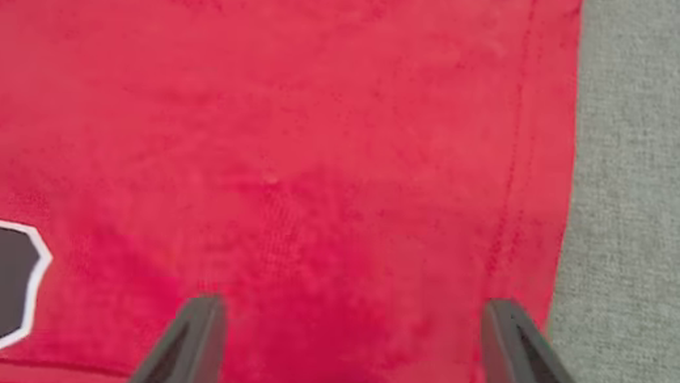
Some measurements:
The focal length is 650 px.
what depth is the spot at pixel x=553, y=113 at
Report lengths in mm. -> 210mm
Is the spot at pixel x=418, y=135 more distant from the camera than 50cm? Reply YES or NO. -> NO
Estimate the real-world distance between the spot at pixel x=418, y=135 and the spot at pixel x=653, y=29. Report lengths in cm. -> 10.1cm
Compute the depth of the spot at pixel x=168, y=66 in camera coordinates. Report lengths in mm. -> 220mm
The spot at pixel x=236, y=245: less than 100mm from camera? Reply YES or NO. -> NO
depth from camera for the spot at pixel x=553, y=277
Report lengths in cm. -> 18.1cm
